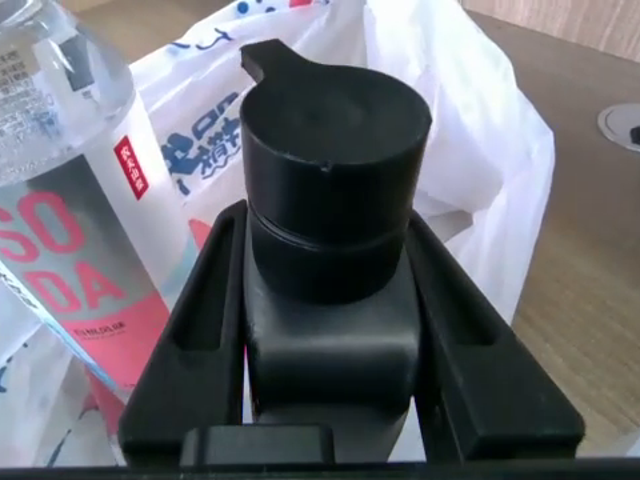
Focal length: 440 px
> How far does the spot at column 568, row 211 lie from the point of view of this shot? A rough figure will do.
28 cm
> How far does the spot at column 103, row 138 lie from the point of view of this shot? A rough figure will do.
9 cm
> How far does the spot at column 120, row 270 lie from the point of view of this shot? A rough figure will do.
11 cm
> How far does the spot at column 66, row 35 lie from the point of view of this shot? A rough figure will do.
8 cm
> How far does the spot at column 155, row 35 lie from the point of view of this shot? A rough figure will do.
47 cm
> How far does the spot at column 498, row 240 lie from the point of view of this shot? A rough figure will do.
18 cm
